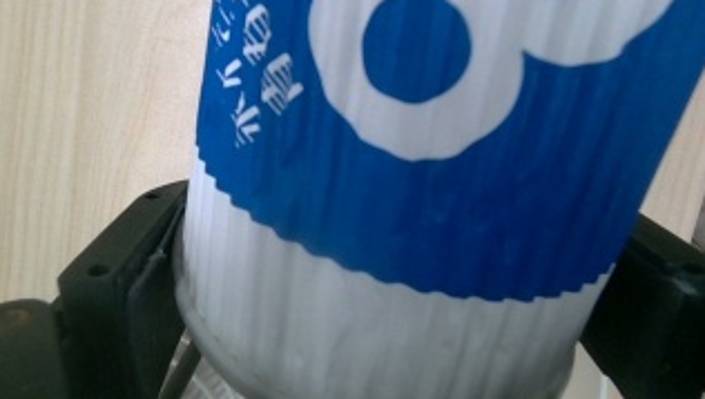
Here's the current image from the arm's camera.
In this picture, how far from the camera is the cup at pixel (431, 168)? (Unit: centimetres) Depth: 5.1 cm.
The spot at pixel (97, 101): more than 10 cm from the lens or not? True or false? true
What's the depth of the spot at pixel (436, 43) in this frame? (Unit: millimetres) The spot at pixel (436, 43) sits about 47 mm away.
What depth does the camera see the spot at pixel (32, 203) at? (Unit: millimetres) Close to 218 mm.
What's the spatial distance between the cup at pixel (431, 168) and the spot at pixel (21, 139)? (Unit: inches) approx 9.0 in
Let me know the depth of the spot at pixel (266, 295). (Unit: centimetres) It's about 6.0 cm away.
